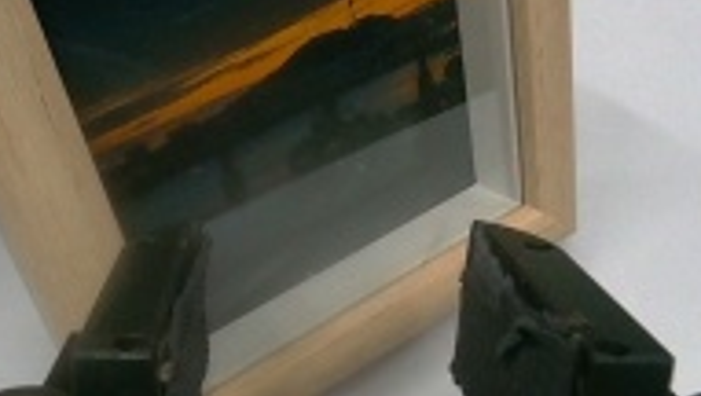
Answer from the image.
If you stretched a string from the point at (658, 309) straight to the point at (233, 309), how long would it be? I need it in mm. Straight line: 102 mm.
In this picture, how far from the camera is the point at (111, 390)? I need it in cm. The point at (111, 390) sits about 7.1 cm away.
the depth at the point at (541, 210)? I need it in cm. The point at (541, 210) sits about 19.2 cm away.
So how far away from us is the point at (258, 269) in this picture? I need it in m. It's about 0.163 m away.
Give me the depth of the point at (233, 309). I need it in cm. Close to 16.3 cm.
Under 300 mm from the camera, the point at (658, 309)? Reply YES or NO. YES.
